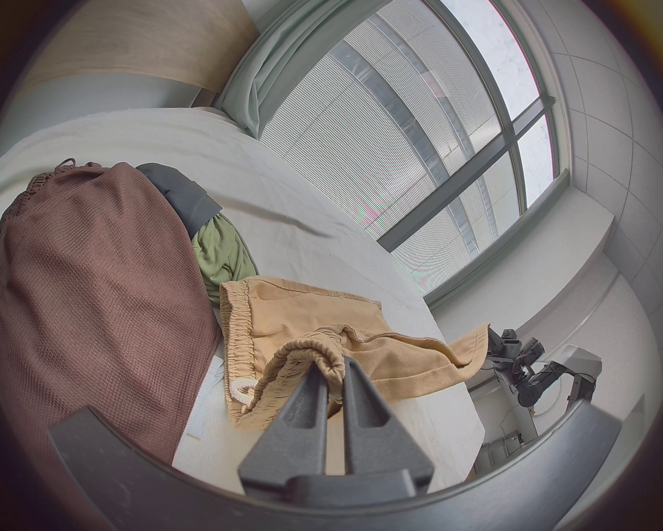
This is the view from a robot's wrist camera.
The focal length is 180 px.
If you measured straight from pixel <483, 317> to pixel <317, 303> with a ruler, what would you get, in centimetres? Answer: About 202.5 centimetres
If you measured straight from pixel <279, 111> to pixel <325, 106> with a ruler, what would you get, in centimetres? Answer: About 26.2 centimetres
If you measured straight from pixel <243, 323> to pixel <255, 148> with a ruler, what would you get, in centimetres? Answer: About 84.3 centimetres
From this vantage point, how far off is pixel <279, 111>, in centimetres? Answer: About 78.9 centimetres
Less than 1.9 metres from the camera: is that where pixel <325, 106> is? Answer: Yep
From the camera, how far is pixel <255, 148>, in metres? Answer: About 0.705 metres
